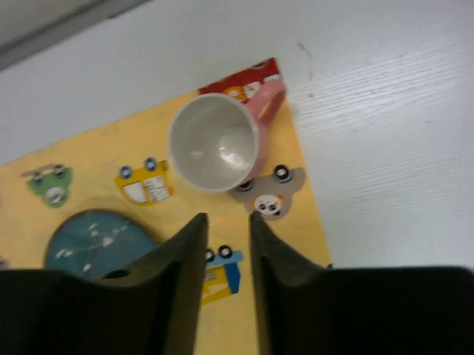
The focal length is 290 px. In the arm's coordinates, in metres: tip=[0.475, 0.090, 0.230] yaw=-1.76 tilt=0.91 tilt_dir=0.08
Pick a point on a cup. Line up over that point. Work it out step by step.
Cup: at (216, 143)
Spot straight below the gripper: (291, 193)
Error right in the image ≈ -0.073 m
Error up in the image ≈ 0.057 m
Image right, in the arm's axes = (cos(yaw), sin(yaw)) = (cos(-1.76), sin(-1.76)) = (-0.188, -0.982)
Image up, in the arm's axes = (-sin(yaw), cos(yaw)) = (0.982, -0.188)
Move = error right * image right + error up * image up = -0.073 * (-0.188, -0.982) + 0.057 * (0.982, -0.188) = (0.070, 0.061) m
Goal = tip + move = (0.475, 0.090) + (0.070, 0.061) = (0.545, 0.151) m
Distance to move = sqrt(0.070^2 + 0.061^2) = 0.093 m
Already lined up (within 0.02 m)? 0.093 >= 0.02, so no
